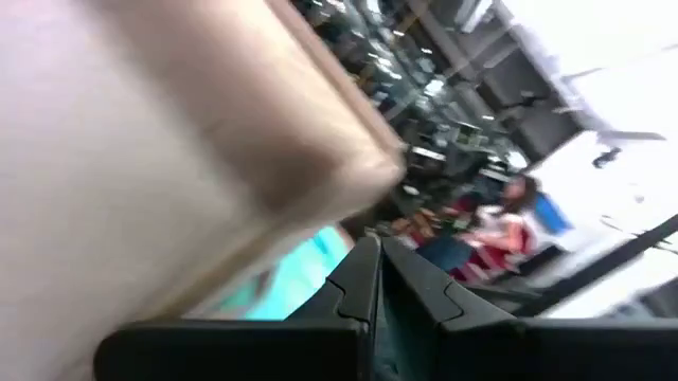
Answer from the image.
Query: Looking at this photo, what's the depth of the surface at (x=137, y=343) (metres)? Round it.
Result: 0.03 metres, roughly.
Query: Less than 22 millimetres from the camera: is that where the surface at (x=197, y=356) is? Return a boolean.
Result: False
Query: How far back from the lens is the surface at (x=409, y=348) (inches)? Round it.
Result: Somewhere near 3 inches.
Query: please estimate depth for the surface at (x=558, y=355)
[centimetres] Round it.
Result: It's about 3 centimetres away.
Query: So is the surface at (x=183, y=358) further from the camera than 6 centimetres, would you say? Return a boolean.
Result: False
